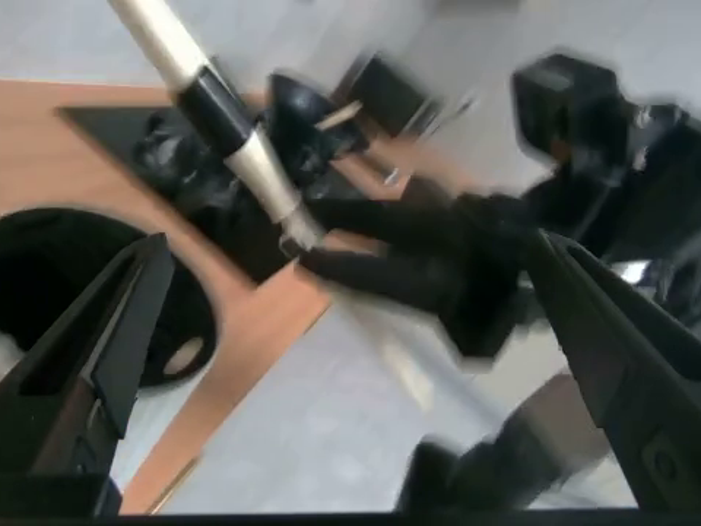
<question>From the camera's point of view, which is nearer: the spot at pixel (538, 24) or the spot at pixel (206, 323)?</question>
<answer>The spot at pixel (206, 323).</answer>
<question>Estimate how far from the lens the spot at pixel (5, 363) is. Give it in centimetres.</question>
<answer>About 20 cm.</answer>
<question>Could you work out the distance between the spot at pixel (5, 363) and the spot at pixel (669, 56)? Give it in centimetres.</question>
<answer>About 228 cm.</answer>
<question>Is the spot at pixel (622, 40) out past 410 cm from the camera?</question>
<answer>No.</answer>
